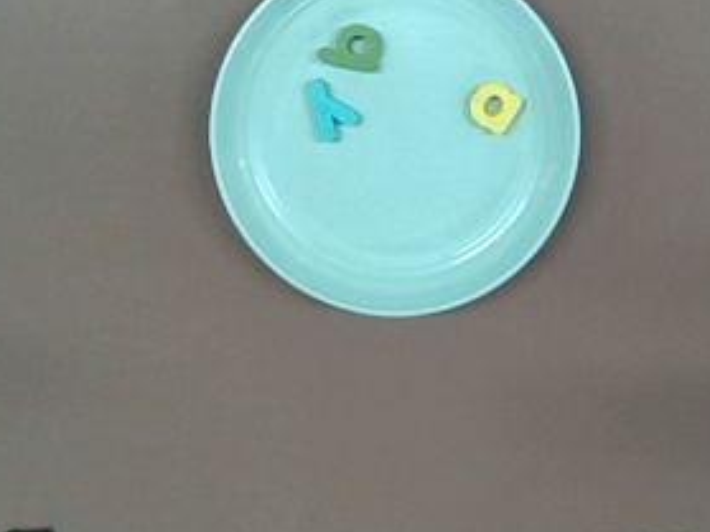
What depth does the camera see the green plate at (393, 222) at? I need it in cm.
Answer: ~55.7 cm
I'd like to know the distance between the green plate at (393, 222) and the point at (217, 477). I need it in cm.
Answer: ~19.2 cm
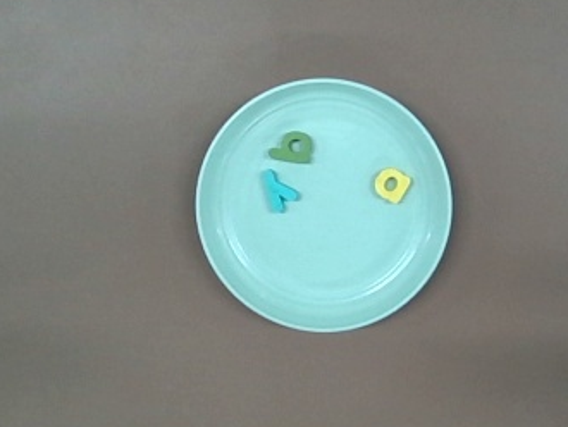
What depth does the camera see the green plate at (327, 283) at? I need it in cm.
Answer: ~54.5 cm
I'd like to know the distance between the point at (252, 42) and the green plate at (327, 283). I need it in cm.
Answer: ~20.2 cm
